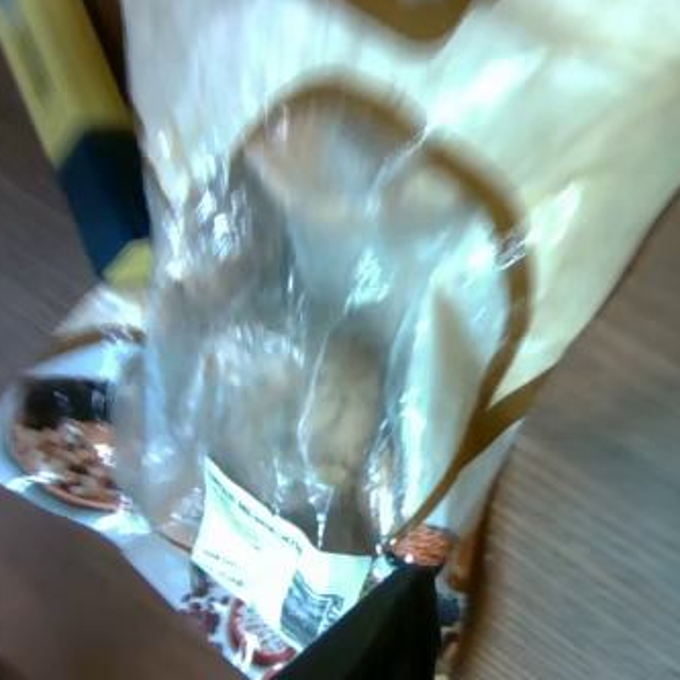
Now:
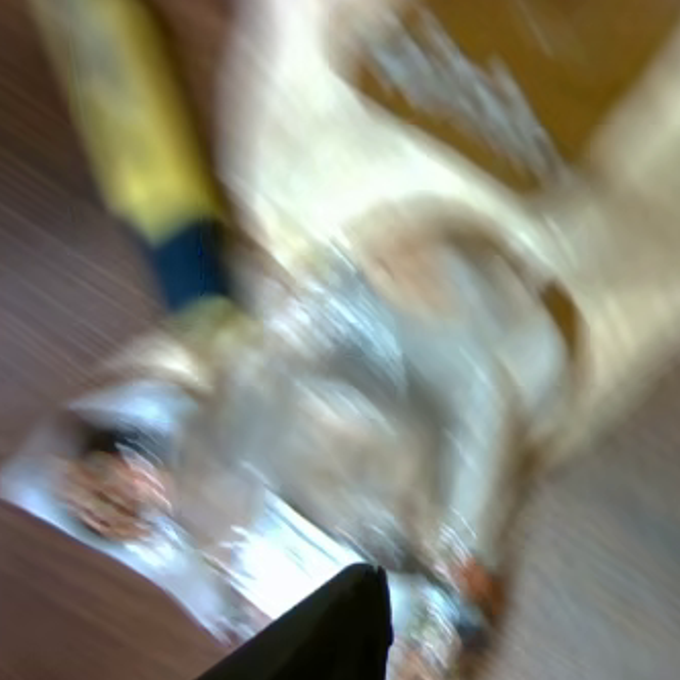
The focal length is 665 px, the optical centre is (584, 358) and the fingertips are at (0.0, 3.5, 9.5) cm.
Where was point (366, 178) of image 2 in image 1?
[252, 62]
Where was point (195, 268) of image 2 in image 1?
[121, 210]
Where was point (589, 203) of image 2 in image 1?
[479, 19]
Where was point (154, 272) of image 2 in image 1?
[71, 213]
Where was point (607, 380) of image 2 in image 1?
[553, 254]
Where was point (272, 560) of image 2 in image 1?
[230, 540]
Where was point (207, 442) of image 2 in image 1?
[139, 393]
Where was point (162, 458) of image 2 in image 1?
[114, 419]
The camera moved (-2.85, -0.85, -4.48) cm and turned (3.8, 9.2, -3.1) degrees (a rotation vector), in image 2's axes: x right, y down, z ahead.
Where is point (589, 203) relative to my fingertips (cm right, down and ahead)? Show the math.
Match in image 1: (479, 19)
Lens distortion: small
Corrected for the turn = (479, 19) rotated by (-3.8, -9.2, 3.1) degrees = (389, 54)
Shift in x = 389 - 589 = -200 px
Pixels from centre = 389 - 584 = -195 px
Depth = (focal length * move right - pixels from centre * move ahead) / shift = (665 * (-2.85) - (-195) * (-4.48)) / (-200) = (-1895.25 - 873.6) / (-200) = -2768.85 / (-200) = 13.8 cm
Right of the camera = (x - centre x) * depth / focal length = (589 - 584) * 13.8 / 665 = 0.1 cm
Down from the camera = (y - centre y) * depth / focal length = (203 - 358) * 13.8 / 665 = -3.2 cm
From the fingertips = (right, down, depth) - fingertips = (0.1, -3.2, 13.8) - (0.0, 3.5, 9.5) = (0.1, -6.7, 4.3) cm
Between the fingers? no
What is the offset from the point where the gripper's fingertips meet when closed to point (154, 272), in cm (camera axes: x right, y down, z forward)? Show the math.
Match in image 1: (71, 213)
Lens distortion: small
Corrected for the turn = (71, 213) rotated by (-3.8, -9.2, 3.1) degrees = (-106, 206)
Shift in x = -106 - 154 = -260 px
Pixels from centre = -106 - 584 = -690 px
Depth = (focal length * move right - pixels from centre * move ahead) / shift = (665 * (-2.85) - (-690) * (-4.48)) / (-260) = (-1895.25 - 3091.2) / (-260) = -4986.45 / (-260) = 19.2 cm
Right of the camera: about -12.6 cm
Down from the camera: about -2.5 cm
From the fingertips = (right, down, depth) - fingertips = (-12.6, -2.5, 19.2) - (0.0, 3.5, 9.5) = (-12.6, -6.0, 9.7) cm
Between the fingers? no
